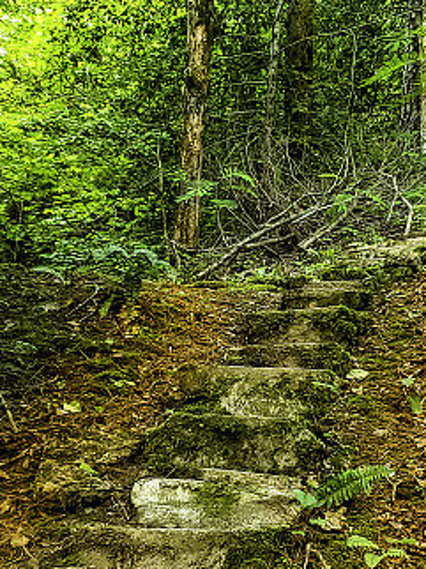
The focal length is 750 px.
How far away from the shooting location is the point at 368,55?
40.5 feet

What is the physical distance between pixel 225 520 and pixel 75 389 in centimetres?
165

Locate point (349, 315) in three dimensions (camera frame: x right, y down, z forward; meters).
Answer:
(1.05, 0.24, 5.71)

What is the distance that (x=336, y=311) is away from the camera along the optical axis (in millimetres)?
5739

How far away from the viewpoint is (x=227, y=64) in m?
11.3

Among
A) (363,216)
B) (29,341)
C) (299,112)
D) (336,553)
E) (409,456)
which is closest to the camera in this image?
(336,553)

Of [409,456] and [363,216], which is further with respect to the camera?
[363,216]

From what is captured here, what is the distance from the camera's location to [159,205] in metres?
9.23

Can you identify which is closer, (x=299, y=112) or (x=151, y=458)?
(x=151, y=458)

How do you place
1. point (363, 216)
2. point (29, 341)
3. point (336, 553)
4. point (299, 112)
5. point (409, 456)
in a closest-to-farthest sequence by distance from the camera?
point (336, 553)
point (409, 456)
point (29, 341)
point (363, 216)
point (299, 112)

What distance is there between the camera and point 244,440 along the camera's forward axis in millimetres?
4481

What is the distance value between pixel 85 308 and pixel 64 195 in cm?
209

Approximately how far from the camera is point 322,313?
5745 mm

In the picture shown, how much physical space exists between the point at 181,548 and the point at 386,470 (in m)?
1.25

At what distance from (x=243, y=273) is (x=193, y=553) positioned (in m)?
3.97

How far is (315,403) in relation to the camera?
4.73 m

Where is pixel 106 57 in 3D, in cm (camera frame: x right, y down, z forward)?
(-147, -315, 1063)

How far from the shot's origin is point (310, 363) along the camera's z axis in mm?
5309

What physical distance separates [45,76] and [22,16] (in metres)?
1.11

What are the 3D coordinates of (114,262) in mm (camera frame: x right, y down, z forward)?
(-911, -195, 6977)

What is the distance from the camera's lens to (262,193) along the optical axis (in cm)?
862

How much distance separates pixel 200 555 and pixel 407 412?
5.80 feet

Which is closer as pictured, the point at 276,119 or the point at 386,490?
the point at 386,490
